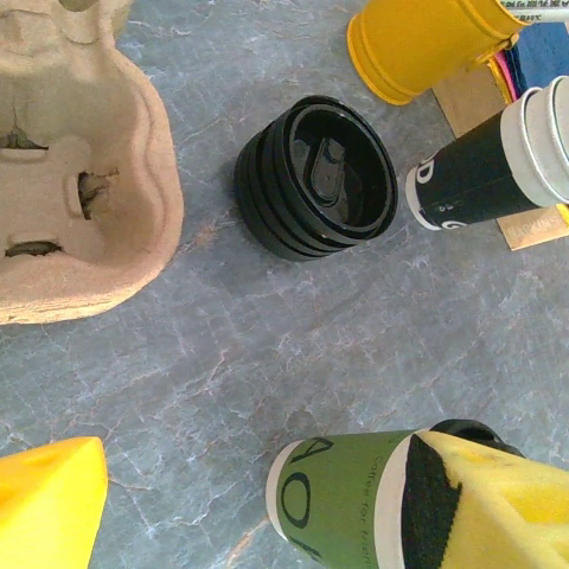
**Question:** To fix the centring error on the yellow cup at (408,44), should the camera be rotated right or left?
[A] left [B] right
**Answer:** B

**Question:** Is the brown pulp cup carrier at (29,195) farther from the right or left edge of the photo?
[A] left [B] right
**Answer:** B

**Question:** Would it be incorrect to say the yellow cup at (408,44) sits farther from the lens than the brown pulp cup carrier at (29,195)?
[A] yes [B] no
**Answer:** B

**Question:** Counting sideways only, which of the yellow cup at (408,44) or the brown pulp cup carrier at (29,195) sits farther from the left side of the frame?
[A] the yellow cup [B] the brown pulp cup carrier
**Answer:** A

